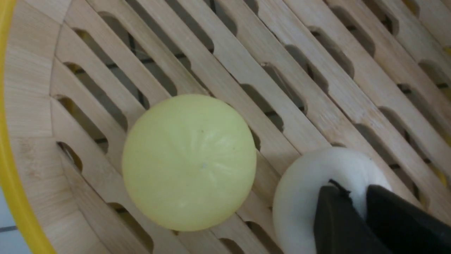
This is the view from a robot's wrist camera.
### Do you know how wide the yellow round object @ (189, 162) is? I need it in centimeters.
5.4 cm

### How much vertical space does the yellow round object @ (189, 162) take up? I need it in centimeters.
3.6 cm

